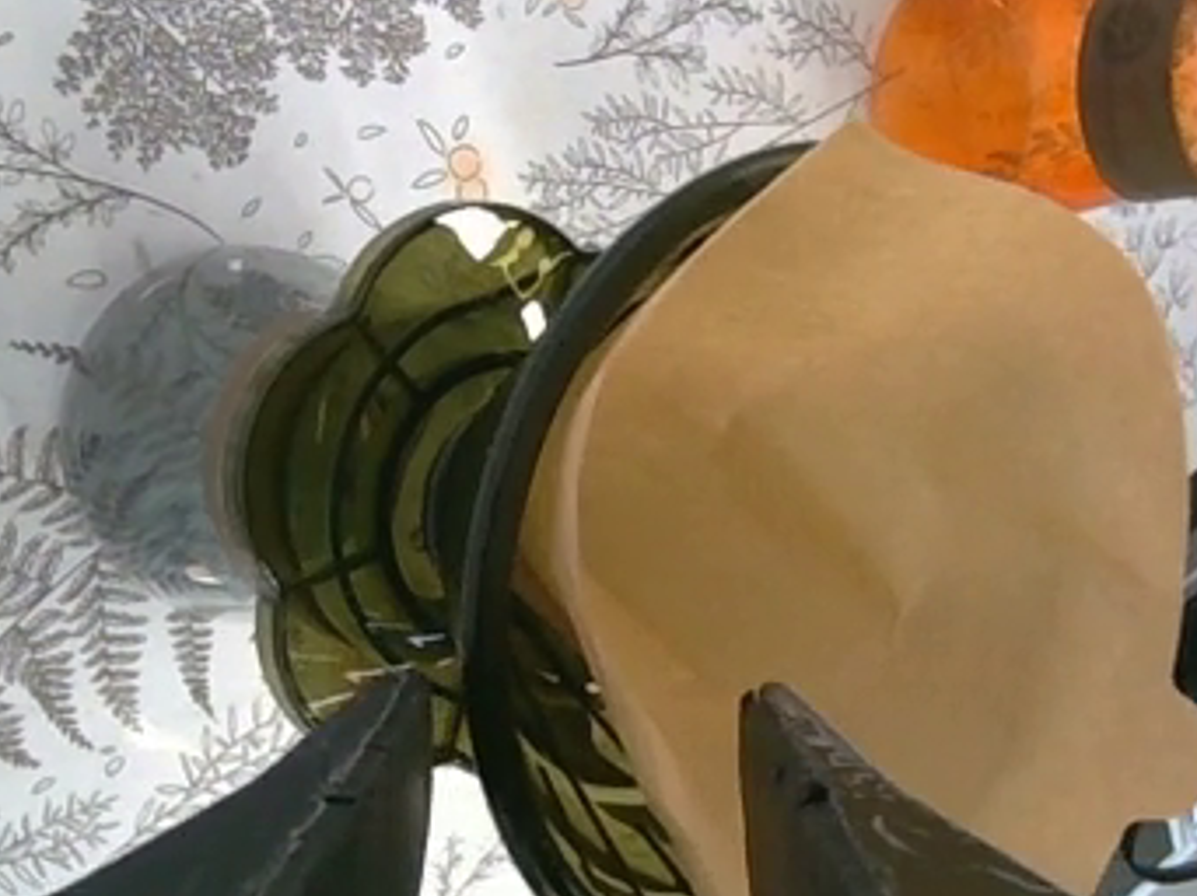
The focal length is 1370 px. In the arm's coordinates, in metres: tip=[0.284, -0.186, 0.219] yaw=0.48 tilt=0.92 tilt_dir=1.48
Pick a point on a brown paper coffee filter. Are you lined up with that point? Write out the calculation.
Brown paper coffee filter: at (866, 470)
Where the gripper would land if lowered vertically: (527, 684)
Gap right in the image ~ 0.040 m
Gap up in the image ~ 0.024 m
Image right, in the arm's axes = (cos(yaw), sin(yaw)) = (cos(0.48), sin(0.48)) = (0.887, 0.462)
Image up, in the arm's axes = (-sin(yaw), cos(yaw)) = (-0.462, 0.887)
Move = gap right * image right + gap up * image up = 0.040 * (0.887, 0.462) + 0.024 * (-0.462, 0.887) = (0.024, 0.040) m
Goal = tip + move = (0.284, -0.186) + (0.024, 0.040) = (0.308, -0.146) m
Length of the move = sqrt(0.024**2 + 0.040**2) = 0.047 m
Lined up (within 0.02 m)? 0.047 >= 0.02, so no
